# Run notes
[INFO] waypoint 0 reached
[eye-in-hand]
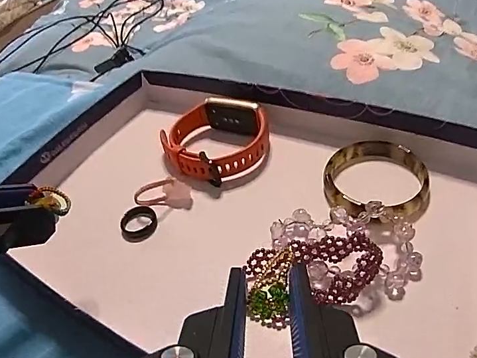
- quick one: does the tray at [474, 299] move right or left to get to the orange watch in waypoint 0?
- Left
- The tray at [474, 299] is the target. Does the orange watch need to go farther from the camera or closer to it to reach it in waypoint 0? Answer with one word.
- Closer
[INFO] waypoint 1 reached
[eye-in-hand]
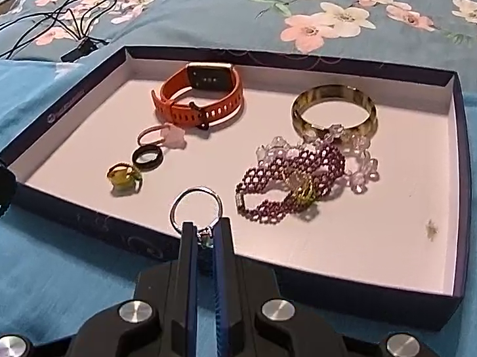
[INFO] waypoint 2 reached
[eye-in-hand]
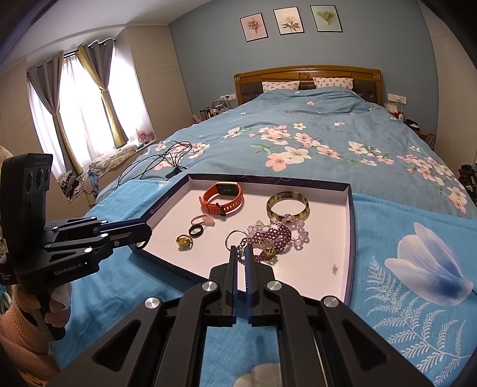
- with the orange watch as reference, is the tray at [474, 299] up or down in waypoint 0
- Down
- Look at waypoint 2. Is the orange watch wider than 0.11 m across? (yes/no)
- No
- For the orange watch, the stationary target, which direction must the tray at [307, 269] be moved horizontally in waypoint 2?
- Left
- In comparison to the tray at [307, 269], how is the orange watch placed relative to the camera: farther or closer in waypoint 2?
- Farther
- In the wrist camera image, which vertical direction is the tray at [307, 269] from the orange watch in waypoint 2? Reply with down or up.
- Down
